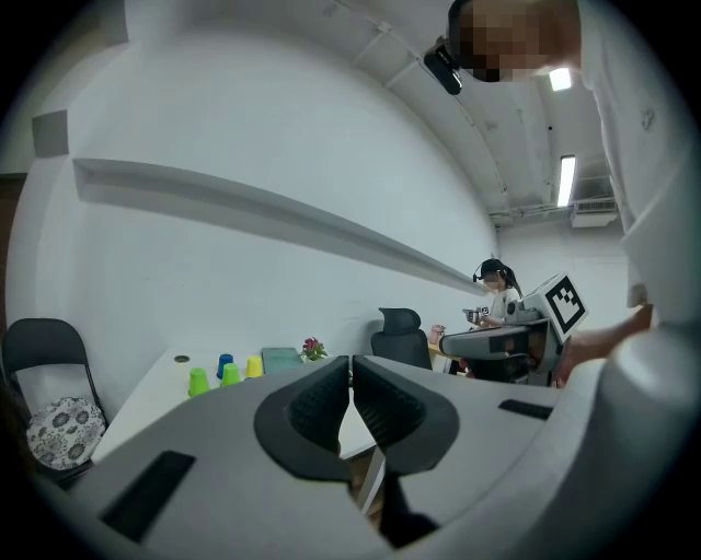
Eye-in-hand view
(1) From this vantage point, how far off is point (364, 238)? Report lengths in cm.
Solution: Roughly 105.0 cm
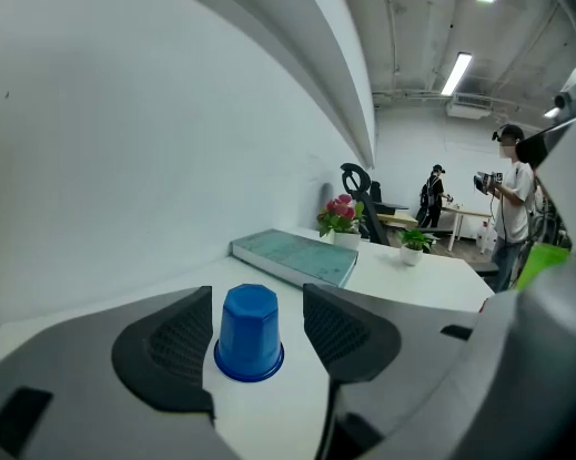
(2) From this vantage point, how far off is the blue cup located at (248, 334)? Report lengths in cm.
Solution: Roughly 12.3 cm
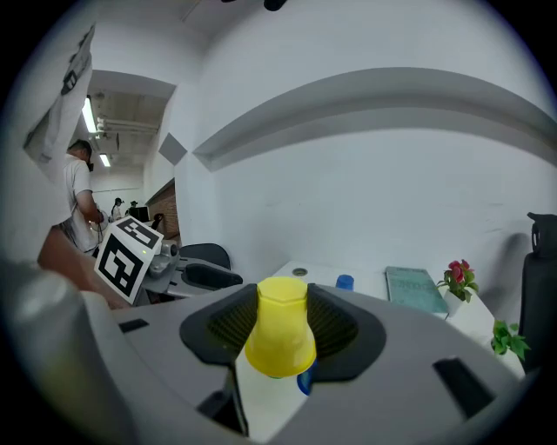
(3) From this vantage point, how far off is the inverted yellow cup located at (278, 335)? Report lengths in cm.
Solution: Roughly 9.9 cm
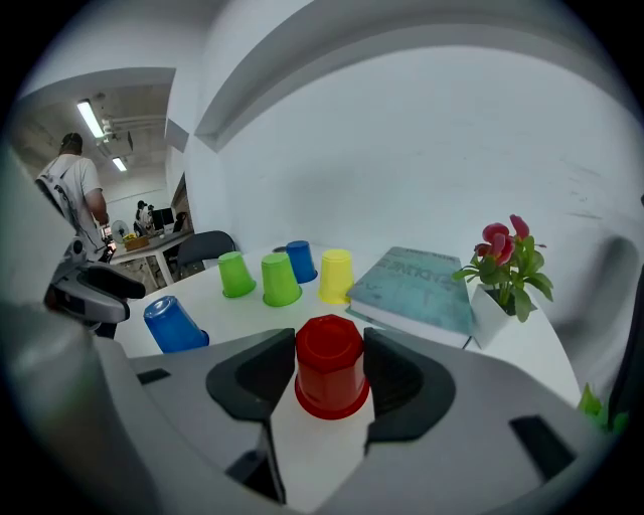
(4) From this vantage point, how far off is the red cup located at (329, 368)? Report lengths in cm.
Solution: Roughly 9.2 cm
